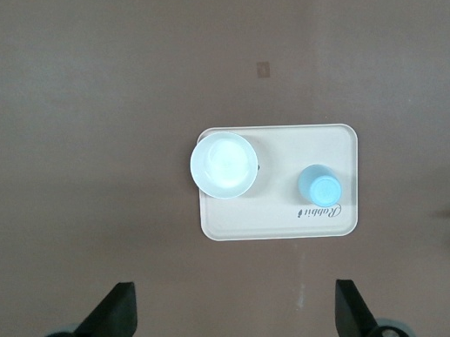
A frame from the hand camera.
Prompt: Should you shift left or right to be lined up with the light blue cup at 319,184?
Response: Right, that's it.

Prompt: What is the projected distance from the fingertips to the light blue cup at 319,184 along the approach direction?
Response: About 40.8 cm.

